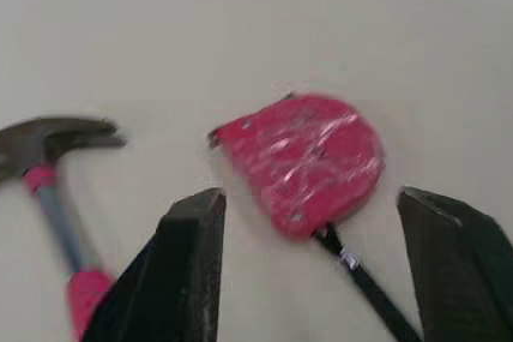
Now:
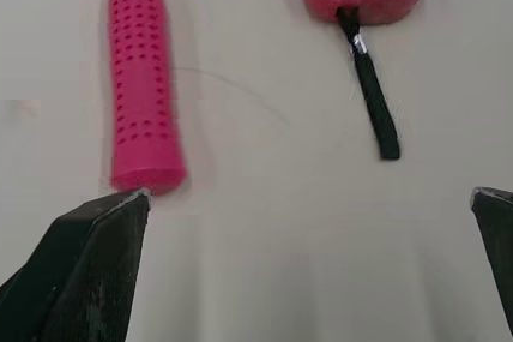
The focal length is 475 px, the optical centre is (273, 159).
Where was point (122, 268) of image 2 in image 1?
on the gripper
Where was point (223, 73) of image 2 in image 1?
out of view
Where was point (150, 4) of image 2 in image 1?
hidden
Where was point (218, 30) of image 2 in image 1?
hidden
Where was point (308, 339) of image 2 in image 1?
out of view
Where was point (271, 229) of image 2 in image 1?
out of view
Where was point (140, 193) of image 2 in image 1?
on the gripper
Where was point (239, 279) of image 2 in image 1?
out of view
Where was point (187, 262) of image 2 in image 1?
out of view
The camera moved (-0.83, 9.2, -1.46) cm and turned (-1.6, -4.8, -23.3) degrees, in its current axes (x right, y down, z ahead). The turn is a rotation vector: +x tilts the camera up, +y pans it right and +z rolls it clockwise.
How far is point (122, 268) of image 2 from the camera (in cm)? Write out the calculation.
Match in image 1: it moves with the camera, so can't triangulate
Depth by eye ≈ 8.4 cm
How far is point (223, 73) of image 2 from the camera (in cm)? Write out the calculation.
Match in image 1: out of view, so can't triangulate
Depth by eye ≈ 18.6 cm
